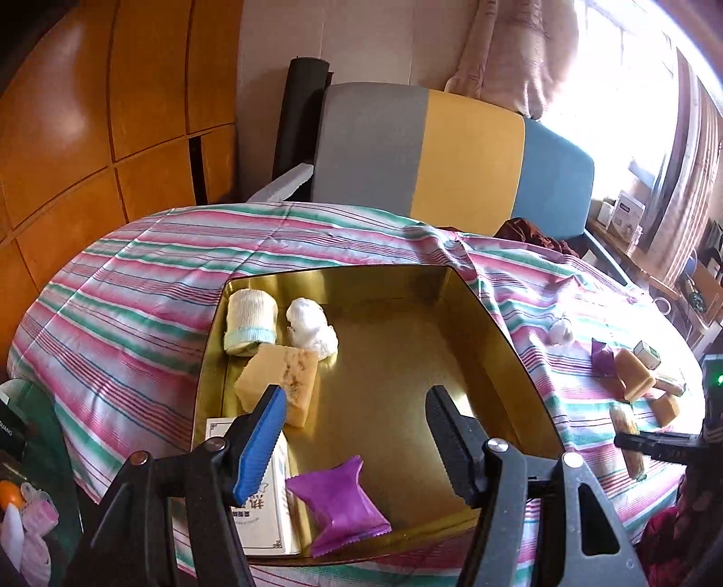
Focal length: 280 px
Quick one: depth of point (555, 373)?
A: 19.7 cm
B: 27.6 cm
B
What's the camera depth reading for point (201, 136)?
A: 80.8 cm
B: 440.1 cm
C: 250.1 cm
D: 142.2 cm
A
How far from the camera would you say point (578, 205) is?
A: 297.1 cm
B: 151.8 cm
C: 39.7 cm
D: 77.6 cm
D
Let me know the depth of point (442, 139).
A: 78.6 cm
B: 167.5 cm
A
